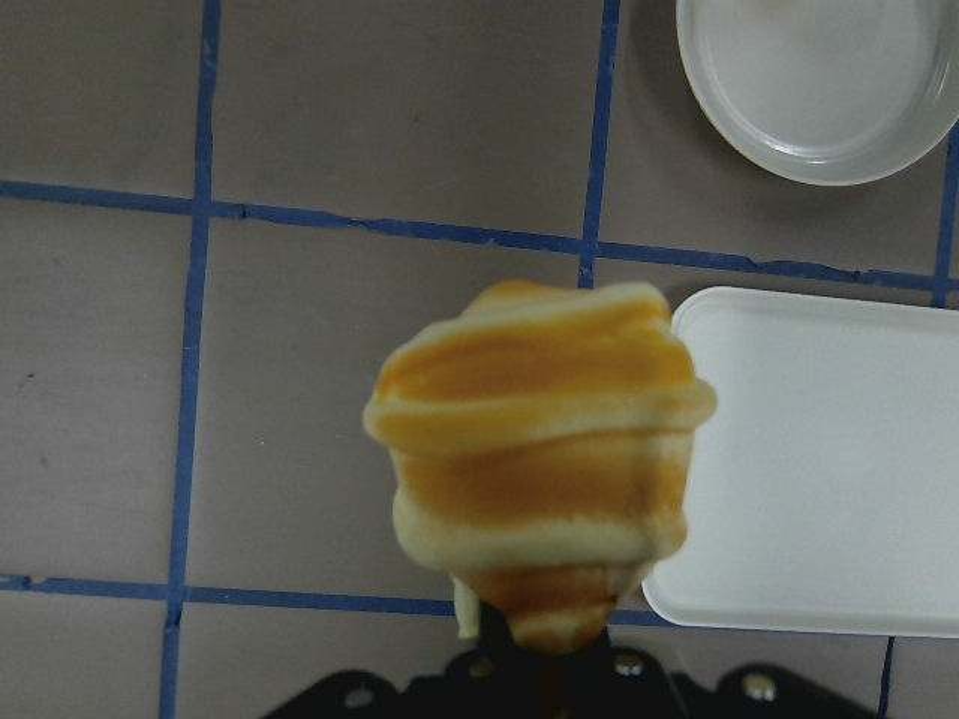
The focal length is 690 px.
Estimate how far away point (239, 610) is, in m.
0.44
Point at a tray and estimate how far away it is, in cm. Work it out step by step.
Location: (824, 486)
Endpoints: (800, 629), (815, 297)
Apparent size = √((815 − 800)² + (629 − 297)²) = 332 px
True size ≈ 22.3 cm
Distance from the camera = focal length × true size / apparent size = 690 × 22.3 / 332 = 46.3 cm
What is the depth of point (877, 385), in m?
0.46
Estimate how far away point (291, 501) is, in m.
0.44
